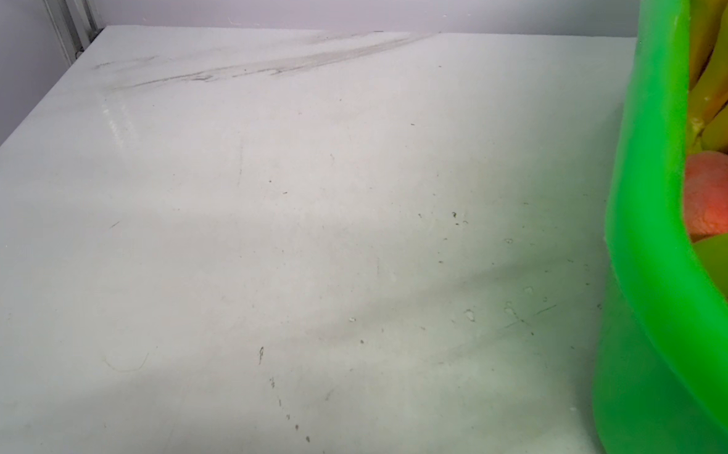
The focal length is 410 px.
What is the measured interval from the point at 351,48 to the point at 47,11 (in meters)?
0.271

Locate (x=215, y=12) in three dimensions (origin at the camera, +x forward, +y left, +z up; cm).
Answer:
(39.8, 14.7, 19.6)

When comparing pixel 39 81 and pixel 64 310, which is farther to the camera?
pixel 39 81

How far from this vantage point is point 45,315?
0.581 feet

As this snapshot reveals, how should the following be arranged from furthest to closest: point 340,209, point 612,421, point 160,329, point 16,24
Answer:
1. point 16,24
2. point 340,209
3. point 160,329
4. point 612,421

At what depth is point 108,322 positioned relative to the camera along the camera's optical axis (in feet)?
0.583

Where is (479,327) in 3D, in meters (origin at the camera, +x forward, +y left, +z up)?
(0.194, -0.049, -0.042)

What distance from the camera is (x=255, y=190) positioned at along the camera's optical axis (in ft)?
0.797

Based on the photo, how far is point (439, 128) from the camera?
0.970ft

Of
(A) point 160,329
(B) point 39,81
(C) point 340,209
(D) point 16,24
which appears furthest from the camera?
(B) point 39,81

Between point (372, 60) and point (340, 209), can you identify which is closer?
point (340, 209)

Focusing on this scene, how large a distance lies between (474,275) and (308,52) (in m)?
0.243

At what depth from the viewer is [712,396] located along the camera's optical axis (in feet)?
0.295

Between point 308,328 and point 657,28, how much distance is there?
16.7cm

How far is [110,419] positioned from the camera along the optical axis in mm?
150

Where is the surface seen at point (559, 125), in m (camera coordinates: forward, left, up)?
(0.306, -0.127, 0.062)

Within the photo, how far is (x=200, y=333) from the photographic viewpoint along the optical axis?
178 millimetres

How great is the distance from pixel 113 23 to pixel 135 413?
0.395 metres

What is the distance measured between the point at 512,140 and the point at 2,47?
382 millimetres

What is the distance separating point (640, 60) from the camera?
0.157 m

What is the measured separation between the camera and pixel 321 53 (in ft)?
1.180

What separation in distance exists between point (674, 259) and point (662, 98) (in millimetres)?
57

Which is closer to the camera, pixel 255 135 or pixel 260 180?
pixel 260 180
